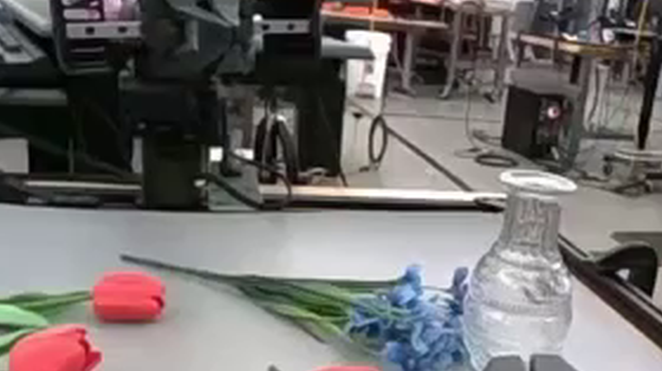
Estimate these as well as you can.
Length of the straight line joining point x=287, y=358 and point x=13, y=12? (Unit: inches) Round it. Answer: 37
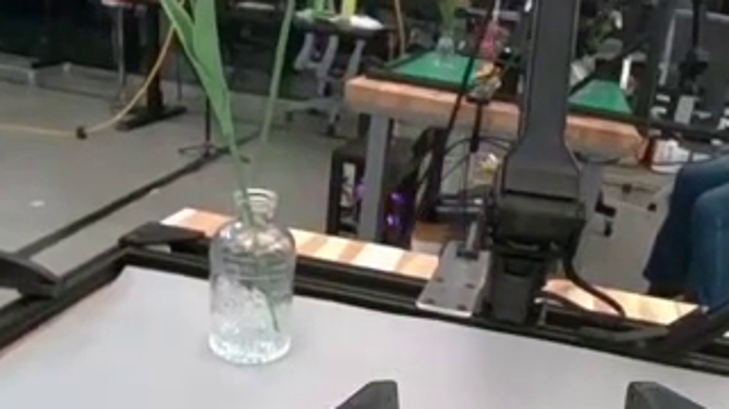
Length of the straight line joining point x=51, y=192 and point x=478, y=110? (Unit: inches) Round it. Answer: 89
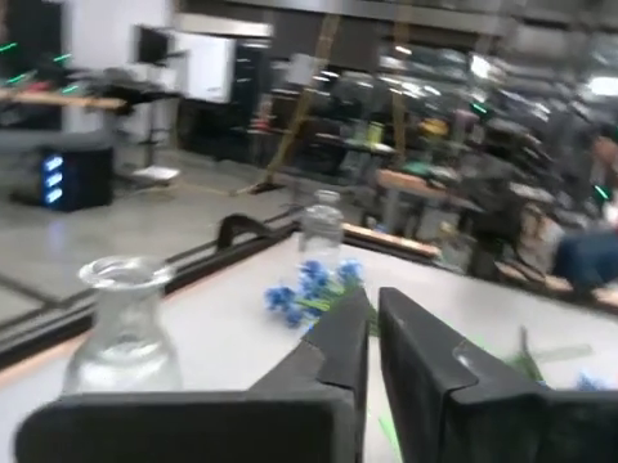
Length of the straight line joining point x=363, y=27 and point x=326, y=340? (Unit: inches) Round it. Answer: 187
